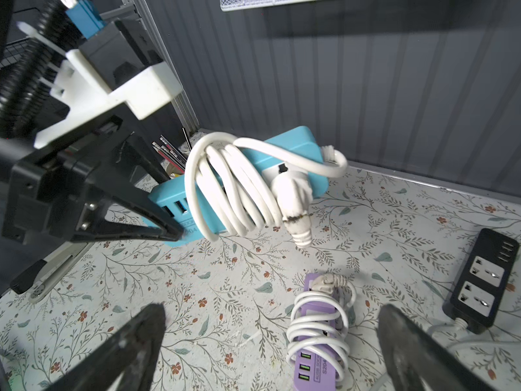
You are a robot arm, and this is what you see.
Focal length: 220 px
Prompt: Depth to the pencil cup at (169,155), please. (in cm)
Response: Roughly 52.9 centimetres.

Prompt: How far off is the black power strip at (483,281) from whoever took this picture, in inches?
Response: Estimated at 12.7 inches.

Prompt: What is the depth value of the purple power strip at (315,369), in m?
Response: Its depth is about 0.265 metres.

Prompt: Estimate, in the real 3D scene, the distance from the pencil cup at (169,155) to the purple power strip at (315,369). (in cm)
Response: About 48.9 centimetres.

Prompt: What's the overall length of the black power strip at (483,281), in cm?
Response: Probably 15.9 centimetres.

